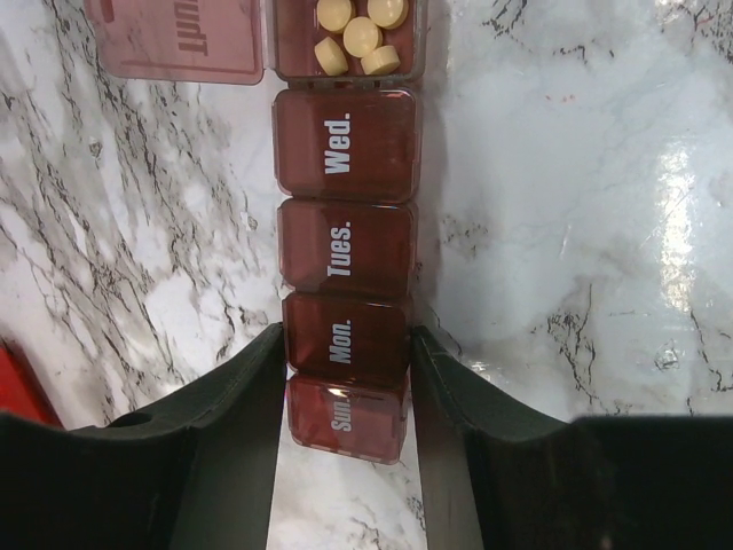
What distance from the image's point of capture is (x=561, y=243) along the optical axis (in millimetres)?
130

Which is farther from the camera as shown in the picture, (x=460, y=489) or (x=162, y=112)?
(x=162, y=112)

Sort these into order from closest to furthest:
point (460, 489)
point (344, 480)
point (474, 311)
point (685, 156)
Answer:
point (460, 489) → point (685, 156) → point (474, 311) → point (344, 480)

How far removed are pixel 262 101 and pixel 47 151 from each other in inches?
3.92

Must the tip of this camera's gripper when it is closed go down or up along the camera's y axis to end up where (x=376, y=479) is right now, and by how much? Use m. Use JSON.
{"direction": "down", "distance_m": 0.061}

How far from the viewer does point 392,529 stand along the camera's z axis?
0.185 metres

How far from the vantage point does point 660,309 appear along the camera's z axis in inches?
5.01

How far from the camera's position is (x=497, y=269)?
13.8 centimetres

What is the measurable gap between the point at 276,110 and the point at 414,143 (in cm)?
4.0

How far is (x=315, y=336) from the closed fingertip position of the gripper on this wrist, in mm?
16

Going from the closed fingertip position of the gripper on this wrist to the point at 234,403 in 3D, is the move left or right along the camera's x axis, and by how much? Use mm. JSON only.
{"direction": "left", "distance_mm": 20}

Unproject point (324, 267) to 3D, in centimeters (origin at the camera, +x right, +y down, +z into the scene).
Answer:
(-1.3, -0.4, 13.0)

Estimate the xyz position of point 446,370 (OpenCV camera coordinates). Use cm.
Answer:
(1.7, 2.1, 10.2)

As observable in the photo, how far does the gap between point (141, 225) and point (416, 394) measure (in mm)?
125

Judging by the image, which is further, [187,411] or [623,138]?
[623,138]

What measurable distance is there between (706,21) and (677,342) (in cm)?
8.3

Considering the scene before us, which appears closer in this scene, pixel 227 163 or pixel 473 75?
pixel 473 75

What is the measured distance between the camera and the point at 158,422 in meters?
0.072

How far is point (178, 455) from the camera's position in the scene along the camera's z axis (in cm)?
6.3

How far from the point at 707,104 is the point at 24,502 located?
14.8 centimetres

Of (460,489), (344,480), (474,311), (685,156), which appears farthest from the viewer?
(344,480)

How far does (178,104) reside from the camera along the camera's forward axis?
152 millimetres

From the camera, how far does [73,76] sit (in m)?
0.161

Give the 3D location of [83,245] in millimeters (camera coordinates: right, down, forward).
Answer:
(-120, -14, 186)

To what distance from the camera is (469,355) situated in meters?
0.150

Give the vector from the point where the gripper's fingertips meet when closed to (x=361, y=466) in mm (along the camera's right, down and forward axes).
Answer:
(3, 56, 30)

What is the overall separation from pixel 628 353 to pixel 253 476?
0.366 feet
